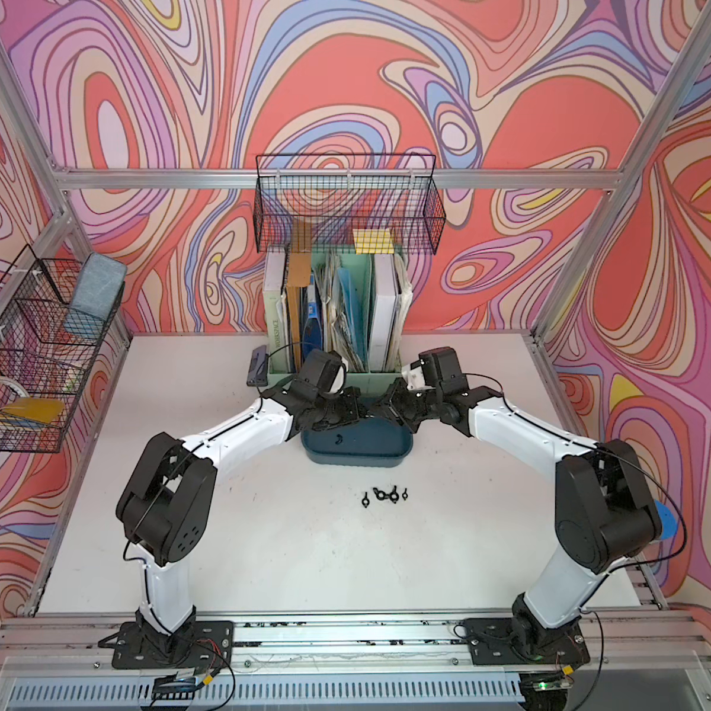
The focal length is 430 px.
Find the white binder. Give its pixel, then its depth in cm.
(384, 294), 93.7 cm
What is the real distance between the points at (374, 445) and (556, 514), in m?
0.497
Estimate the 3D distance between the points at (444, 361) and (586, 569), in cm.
35.3
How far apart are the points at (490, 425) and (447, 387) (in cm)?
12.2
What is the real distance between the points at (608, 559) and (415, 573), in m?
0.414
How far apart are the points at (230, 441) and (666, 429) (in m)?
0.814
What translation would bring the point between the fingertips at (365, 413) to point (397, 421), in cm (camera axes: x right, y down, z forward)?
5.6, 1.2, -5.3
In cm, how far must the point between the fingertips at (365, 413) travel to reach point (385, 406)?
9.1
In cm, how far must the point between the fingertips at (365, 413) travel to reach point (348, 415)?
10.3
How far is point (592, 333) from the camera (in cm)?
103.9
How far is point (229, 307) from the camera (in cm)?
119.6
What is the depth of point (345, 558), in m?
0.847
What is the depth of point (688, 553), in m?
0.779
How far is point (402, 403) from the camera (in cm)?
81.7
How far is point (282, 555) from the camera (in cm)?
85.7
